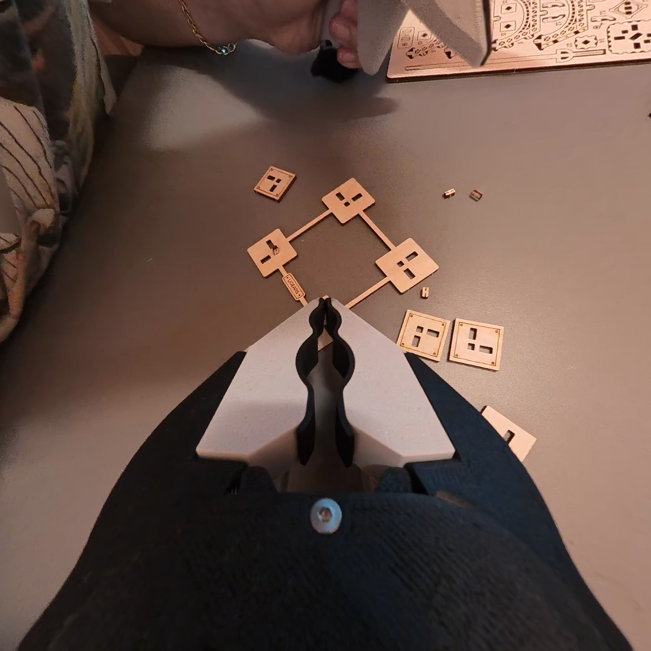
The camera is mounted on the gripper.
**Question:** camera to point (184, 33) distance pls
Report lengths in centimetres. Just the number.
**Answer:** 23.9

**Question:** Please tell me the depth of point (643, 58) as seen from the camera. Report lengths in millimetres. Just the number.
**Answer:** 163

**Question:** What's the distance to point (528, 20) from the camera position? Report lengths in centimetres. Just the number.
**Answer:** 18.9

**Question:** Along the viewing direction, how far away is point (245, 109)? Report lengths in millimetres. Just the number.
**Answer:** 222

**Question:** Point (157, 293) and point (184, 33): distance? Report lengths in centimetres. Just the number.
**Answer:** 24.0

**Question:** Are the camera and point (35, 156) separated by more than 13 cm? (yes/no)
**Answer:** yes

